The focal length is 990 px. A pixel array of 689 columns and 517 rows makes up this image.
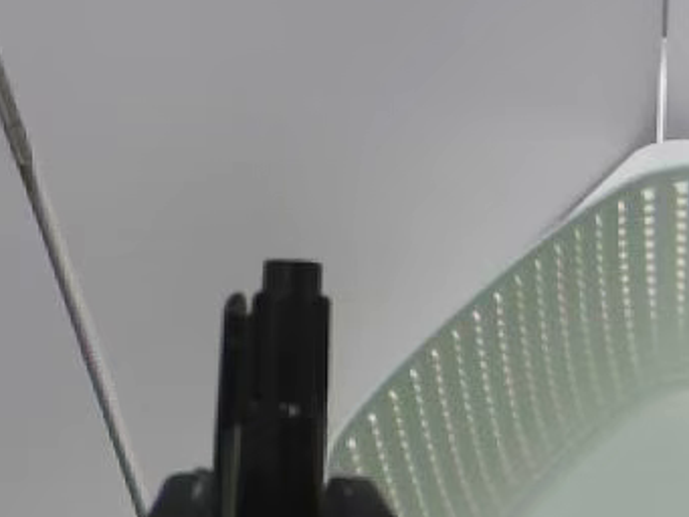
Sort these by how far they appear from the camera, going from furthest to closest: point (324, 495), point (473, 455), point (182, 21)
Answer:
point (473, 455), point (182, 21), point (324, 495)

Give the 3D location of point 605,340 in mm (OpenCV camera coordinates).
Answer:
(95, 30, 376)

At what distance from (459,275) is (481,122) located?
0.069m

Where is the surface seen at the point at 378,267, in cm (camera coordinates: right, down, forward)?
(1.4, 0.4, 40.2)

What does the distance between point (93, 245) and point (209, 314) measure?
0.058 metres

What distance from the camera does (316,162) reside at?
355mm

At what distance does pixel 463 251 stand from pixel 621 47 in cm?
15.6

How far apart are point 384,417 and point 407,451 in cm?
1.8

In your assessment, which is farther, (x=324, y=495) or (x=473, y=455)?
(x=473, y=455)

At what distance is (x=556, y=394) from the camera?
361 millimetres

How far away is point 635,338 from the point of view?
0.385 metres

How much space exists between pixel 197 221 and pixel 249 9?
0.068 metres

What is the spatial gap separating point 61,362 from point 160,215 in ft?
0.177

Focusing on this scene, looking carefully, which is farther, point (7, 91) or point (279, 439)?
point (7, 91)

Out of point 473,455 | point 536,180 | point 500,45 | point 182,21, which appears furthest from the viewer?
point 536,180

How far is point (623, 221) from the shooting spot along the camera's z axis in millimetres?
366

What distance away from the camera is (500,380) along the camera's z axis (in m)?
0.335

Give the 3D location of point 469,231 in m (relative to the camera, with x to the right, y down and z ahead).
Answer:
(0.056, -0.012, 0.453)

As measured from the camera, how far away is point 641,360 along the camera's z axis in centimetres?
38.8

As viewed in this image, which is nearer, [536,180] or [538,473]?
[538,473]

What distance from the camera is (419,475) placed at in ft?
1.005

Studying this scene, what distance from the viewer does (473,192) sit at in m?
0.448

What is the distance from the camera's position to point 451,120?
0.419m
